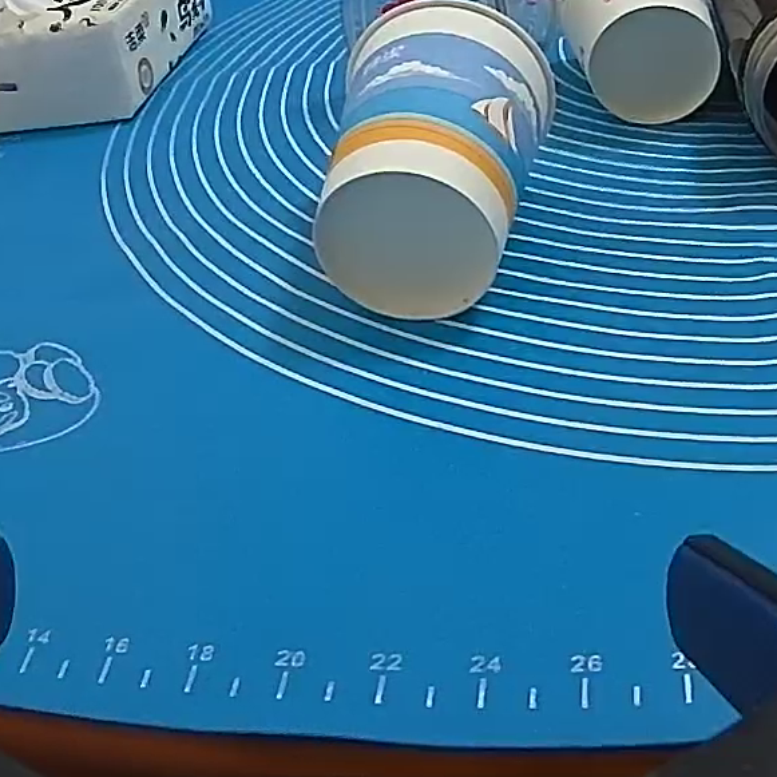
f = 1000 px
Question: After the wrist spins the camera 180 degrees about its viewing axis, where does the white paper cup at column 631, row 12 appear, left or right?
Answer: left

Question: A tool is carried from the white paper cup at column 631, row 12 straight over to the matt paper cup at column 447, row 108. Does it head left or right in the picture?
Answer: left

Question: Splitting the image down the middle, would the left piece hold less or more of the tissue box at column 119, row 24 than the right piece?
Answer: more

